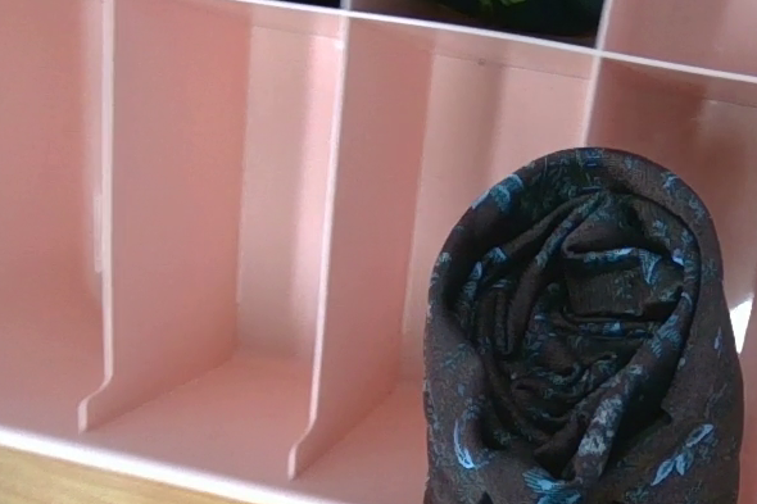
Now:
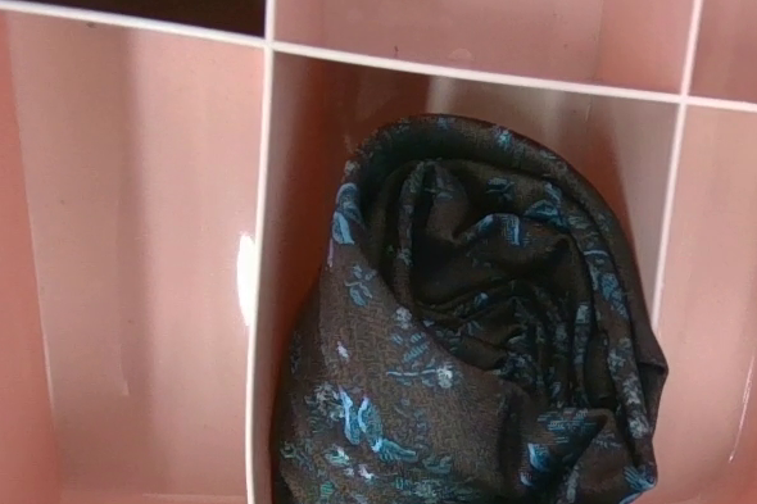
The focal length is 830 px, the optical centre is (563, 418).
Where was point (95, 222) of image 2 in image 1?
[460, 181]
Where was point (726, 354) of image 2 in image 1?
out of view
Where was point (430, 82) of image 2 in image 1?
[702, 101]
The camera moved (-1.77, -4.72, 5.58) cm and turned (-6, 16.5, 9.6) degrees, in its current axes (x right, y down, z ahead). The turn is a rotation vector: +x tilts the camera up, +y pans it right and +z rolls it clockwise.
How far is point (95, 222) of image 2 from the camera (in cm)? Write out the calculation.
Match in image 1: (460, 181)
Lens distortion: small
With the camera's turn undone = (460, 181) rotated by (6, -16.5, -9.6) degrees = (140, 102)
Parallax in y = 102 - 222 = -120 px
Pixels from centre = 102 - 418 = -316 px
Depth = (focal length × move down - pixels from centre × move ahead) / parallax = (830 × (-4.72) - (-316) × 5.58) / (-120) = (-3917.6 - (-1763.28)) / (-120) = -2154.32 / (-120) = 18.0 cm
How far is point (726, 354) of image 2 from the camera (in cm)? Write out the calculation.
Match in image 1: out of view, so can't triangulate
Estimated depth ≈ 21.6 cm
